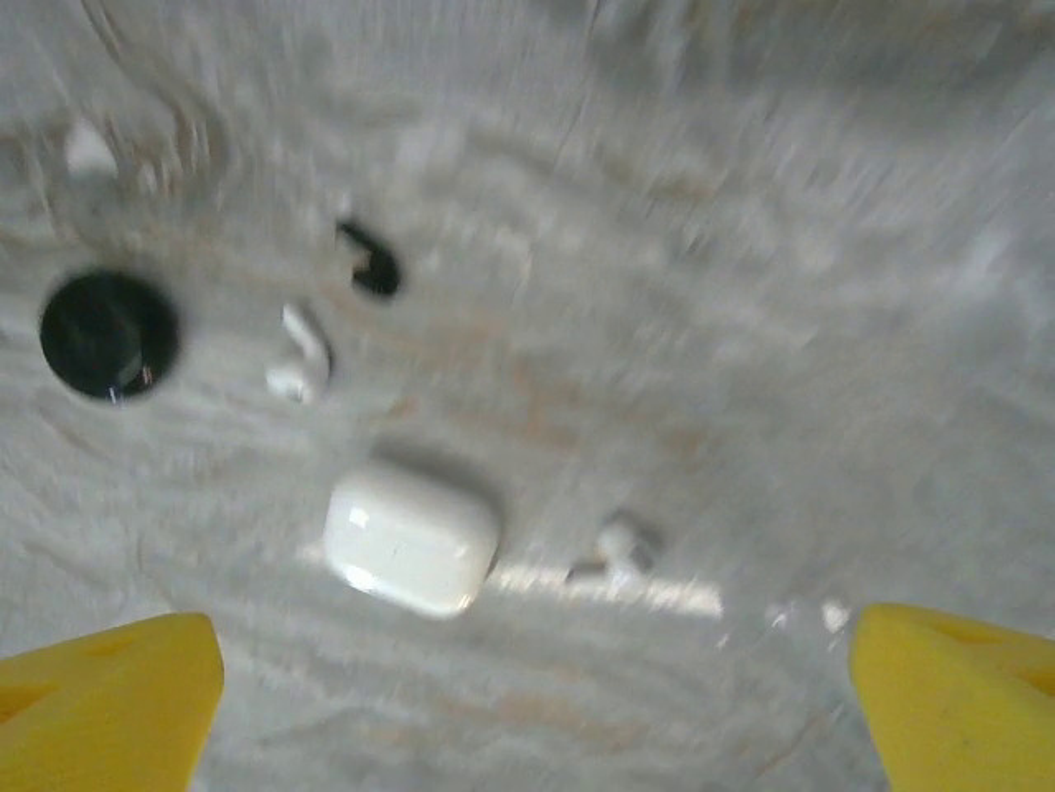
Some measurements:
Q: Is the breadth of the round black disc at (107,325) smaller than 10 cm?
A: Yes.
Q: What's the as-the-crow-flies distance from the white charging case at (412,540) to the round black disc at (107,325)? Use a full sentence.
A: Taking depth into account, the white charging case at (412,540) and the round black disc at (107,325) are 13.2 cm apart.
Q: To pick up the white charging case, how wide is it across? Use a full sentence.
A: A grasp on the white charging case requires a jaw opening of about 5.9 cm.
